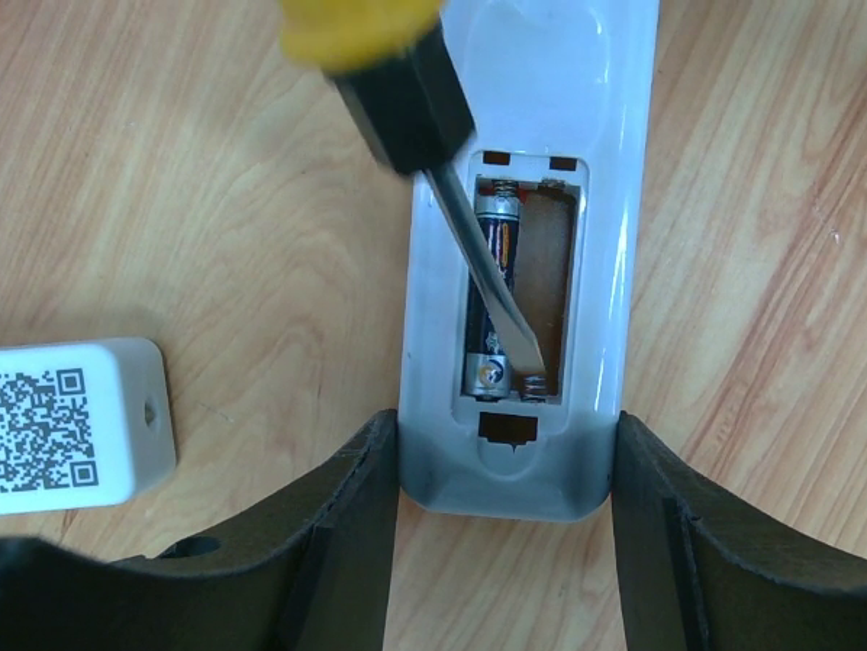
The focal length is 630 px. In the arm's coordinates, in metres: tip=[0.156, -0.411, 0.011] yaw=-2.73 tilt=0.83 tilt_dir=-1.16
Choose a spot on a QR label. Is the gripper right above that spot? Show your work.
QR label: at (19, 428)
Spot straight below the gripper: (508, 427)
Error right in the picture ≈ -0.103 m
Error up in the picture ≈ 0.002 m
Picture right, in the arm's axes = (cos(yaw), sin(yaw)) = (cos(-2.73), sin(-2.73)) = (-0.916, -0.400)
Picture up, in the arm's axes = (-sin(yaw), cos(yaw)) = (0.400, -0.916)
Move = error right × picture right + error up × picture up = -0.103 × (-0.916, -0.400) + 0.002 × (0.400, -0.916) = (0.095, 0.039) m
Target = tip + move = (0.156, -0.411) + (0.095, 0.039) = (0.251, -0.372) m
Distance to move = √(0.095² + 0.039²) = 0.103 m
Lined up (within 0.02 m)? 0.103 ≥ 0.02, so no
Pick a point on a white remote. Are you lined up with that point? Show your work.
White remote: at (541, 74)
Spot straight below the gripper: (508, 427)
Error right in the picture ≈ 0.005 m
Error up in the picture ≈ 0.075 m
Picture right, in the arm's axes = (cos(yaw), sin(yaw)) = (cos(-2.73), sin(-2.73)) = (-0.916, -0.400)
Picture up, in the arm's axes = (-sin(yaw), cos(yaw)) = (0.400, -0.916)
Move = error right × picture right + error up × picture up = 0.005 × (-0.916, -0.400) + 0.075 × (0.400, -0.916) = (0.025, -0.071) m
Target = tip + move = (0.156, -0.411) + (0.025, -0.071) = (0.181, -0.482) m
Distance to move = √(0.025² + (-0.071)²) = 0.075 m
Lined up (within 0.02 m)? 0.075 ≥ 0.02, so no
